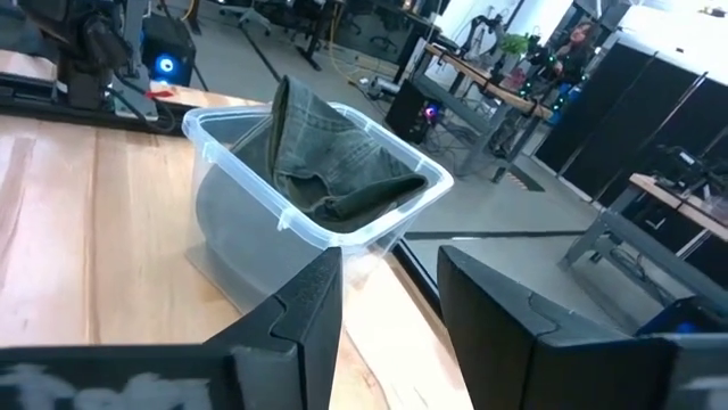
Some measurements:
(1) Side offset from my fingertips to the dark green hat at x=330, y=171? Measure in m.
Solution: 0.045 left
(2) Along the approach vector, what's the offset from the TCP to the dark green hat at x=330, y=171? Measure in m.
Solution: 0.289
